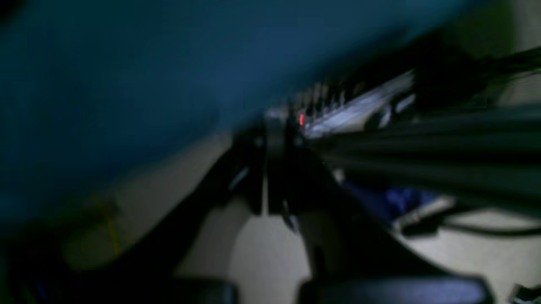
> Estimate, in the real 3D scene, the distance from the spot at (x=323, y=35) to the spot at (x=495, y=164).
Around 5.9 inches.
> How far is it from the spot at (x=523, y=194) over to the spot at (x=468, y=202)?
Close to 1.5 inches.
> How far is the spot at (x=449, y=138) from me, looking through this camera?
Around 7.0 inches.
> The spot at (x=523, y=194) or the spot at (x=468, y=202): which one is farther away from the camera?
It would be the spot at (x=468, y=202).
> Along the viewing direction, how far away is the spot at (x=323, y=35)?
Somewhere near 6.7 inches.
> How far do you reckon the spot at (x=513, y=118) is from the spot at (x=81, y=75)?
Just about 11.2 inches.
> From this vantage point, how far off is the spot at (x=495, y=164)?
Close to 6.0 inches.
